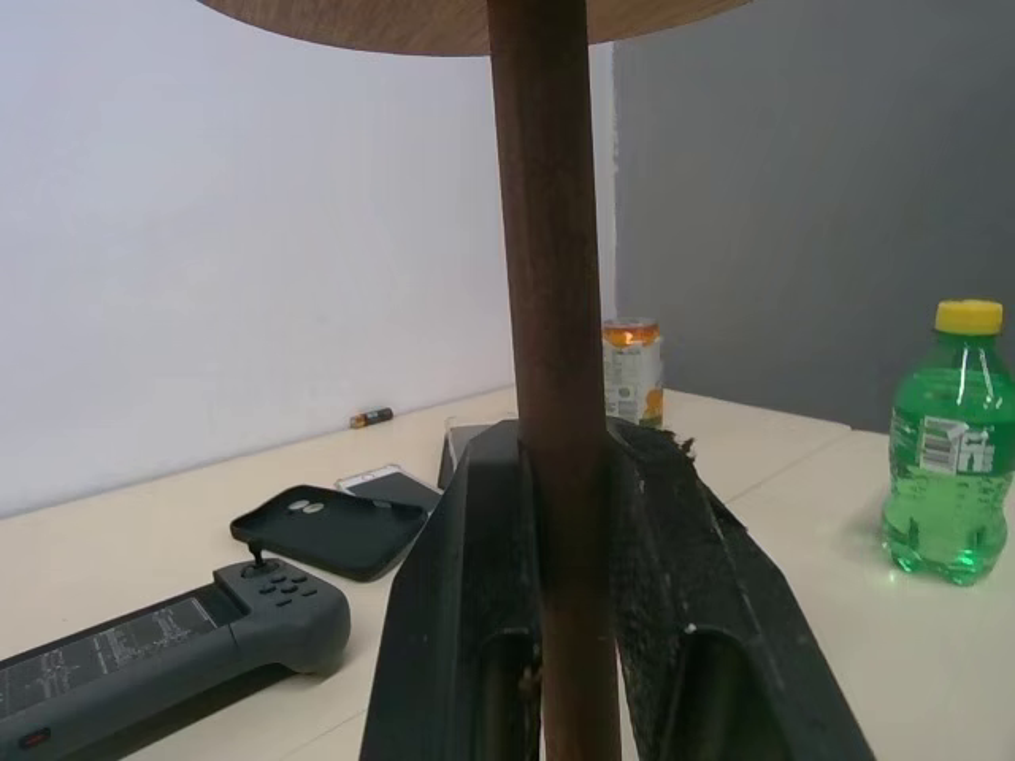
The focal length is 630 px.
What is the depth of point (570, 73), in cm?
7.9
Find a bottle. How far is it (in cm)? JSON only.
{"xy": [953, 416], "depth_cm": 33.4}
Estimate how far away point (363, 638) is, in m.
0.336
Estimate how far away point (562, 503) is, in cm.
8.4
